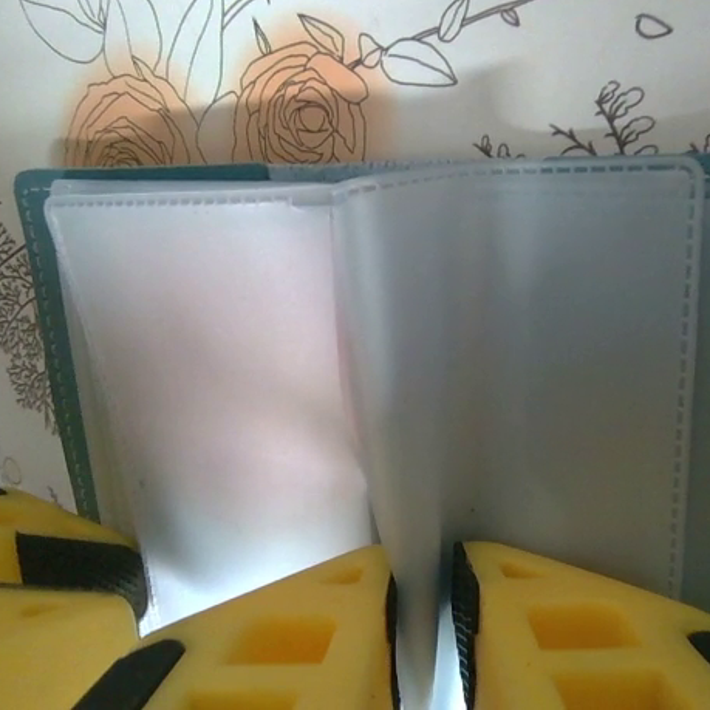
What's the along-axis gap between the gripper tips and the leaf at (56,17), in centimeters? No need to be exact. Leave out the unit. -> 6
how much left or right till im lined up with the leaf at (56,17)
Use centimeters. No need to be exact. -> left 7
